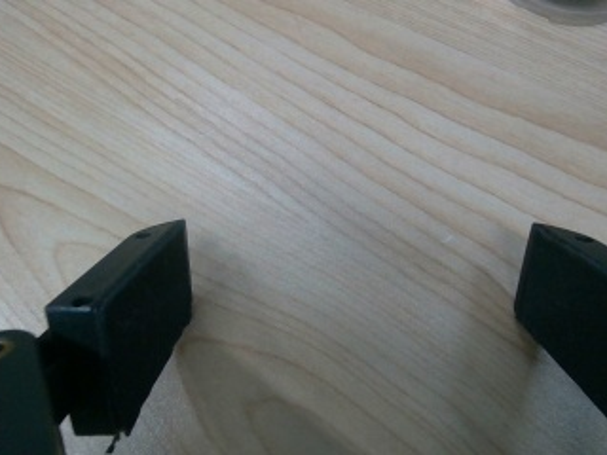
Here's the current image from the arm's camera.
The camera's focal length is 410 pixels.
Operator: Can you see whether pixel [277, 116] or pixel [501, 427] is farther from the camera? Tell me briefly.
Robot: Pixel [277, 116], by depth.
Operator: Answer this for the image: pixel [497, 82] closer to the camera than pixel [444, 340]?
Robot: No.
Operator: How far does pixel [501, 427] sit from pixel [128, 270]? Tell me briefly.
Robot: 8.5 cm or so.
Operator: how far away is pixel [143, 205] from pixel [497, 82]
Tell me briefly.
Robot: Around 11.9 cm, point to point.
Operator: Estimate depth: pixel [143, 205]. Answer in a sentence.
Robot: Pixel [143, 205] sits about 11.8 cm away.
